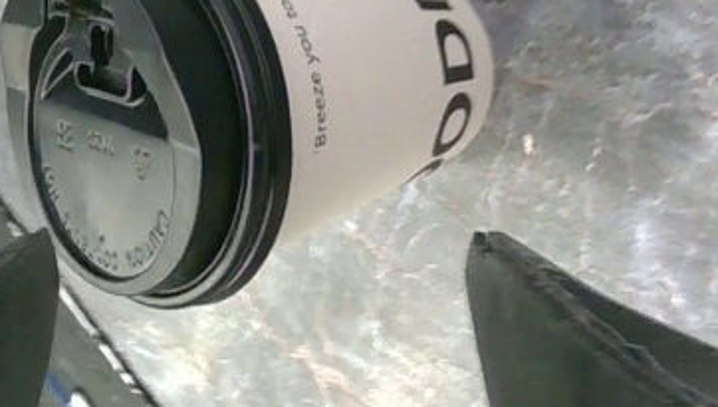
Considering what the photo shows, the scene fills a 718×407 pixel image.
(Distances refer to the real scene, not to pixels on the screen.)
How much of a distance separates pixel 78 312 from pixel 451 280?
0.795ft

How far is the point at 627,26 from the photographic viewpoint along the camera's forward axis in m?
0.229

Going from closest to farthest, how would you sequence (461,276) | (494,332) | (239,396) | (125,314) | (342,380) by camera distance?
1. (494,332)
2. (461,276)
3. (342,380)
4. (239,396)
5. (125,314)

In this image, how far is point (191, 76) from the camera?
0.163m

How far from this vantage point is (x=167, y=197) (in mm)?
175

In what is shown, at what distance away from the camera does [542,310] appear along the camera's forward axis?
0.113 meters

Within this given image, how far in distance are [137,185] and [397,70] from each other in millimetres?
68

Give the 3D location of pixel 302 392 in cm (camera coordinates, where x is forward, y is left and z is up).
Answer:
(34.2, 2.3, -7.4)

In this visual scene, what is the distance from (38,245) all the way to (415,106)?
107 mm

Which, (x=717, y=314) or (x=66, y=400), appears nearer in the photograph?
(x=717, y=314)

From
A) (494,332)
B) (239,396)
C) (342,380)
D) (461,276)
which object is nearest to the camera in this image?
(494,332)

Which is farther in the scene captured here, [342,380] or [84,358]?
[84,358]

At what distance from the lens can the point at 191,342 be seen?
1.258ft

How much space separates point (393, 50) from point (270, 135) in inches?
2.00

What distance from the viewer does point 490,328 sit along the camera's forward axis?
140mm

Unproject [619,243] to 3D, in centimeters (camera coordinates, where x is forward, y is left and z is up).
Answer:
(24.4, -7.0, -1.0)

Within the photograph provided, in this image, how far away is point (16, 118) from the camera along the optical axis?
208mm

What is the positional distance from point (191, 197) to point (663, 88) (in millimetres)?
128

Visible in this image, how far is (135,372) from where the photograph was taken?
0.420 meters

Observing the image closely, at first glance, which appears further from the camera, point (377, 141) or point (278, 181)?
point (377, 141)

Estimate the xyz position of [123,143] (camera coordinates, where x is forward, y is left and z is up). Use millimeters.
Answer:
(182, 51, 13)

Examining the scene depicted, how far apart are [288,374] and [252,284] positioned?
38mm

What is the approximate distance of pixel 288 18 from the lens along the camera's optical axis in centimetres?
17.7
